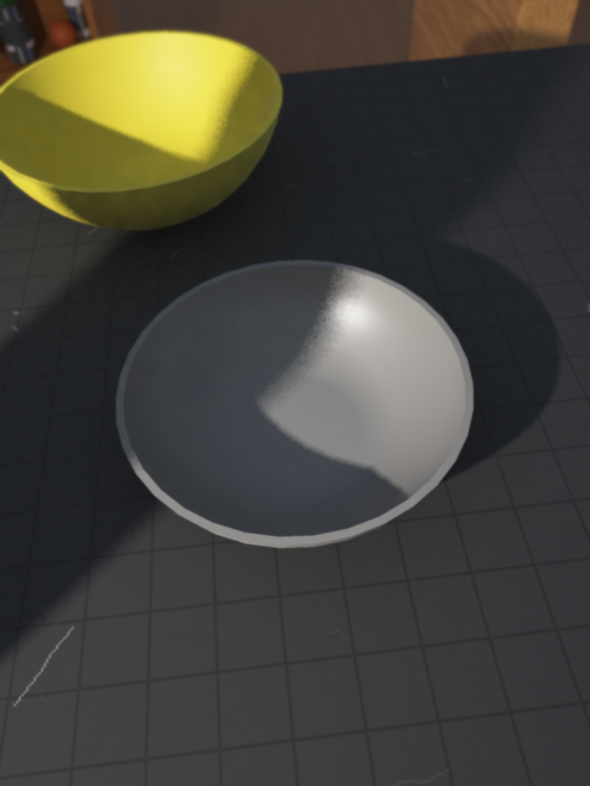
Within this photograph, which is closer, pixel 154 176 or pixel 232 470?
pixel 232 470

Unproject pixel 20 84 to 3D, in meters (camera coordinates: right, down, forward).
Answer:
(-0.161, -0.182, 0.381)

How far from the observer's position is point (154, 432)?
26.5 cm

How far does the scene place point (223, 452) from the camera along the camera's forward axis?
0.278 m

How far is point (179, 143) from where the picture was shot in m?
0.421

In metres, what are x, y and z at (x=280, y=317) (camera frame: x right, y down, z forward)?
(-0.007, -0.036, 0.307)

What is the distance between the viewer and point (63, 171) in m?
0.394

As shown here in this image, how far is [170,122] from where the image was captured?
1.390 ft

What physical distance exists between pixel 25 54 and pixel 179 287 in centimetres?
158.1

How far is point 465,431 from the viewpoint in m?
0.238

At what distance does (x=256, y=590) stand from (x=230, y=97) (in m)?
0.307

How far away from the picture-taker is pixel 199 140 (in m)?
0.419

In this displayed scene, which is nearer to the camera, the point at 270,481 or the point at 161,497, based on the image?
the point at 161,497

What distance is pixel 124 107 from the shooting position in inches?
16.55

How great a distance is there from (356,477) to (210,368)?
8.4cm

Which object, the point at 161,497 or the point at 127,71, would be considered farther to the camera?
the point at 127,71

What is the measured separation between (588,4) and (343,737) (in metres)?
3.088
